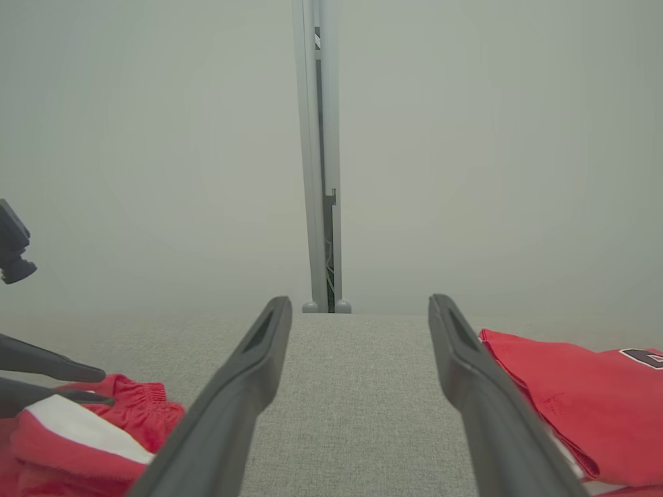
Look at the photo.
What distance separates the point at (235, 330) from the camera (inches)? Roughly 17 inches.
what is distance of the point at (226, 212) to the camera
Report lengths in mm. I'd estimate 766 millimetres.
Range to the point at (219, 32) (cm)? Its depth is about 66 centimetres.
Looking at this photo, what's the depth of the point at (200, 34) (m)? Its depth is about 0.67 metres.
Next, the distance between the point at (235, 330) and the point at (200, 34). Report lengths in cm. Around 56 centimetres, point to point.
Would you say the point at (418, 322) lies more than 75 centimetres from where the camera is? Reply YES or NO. NO
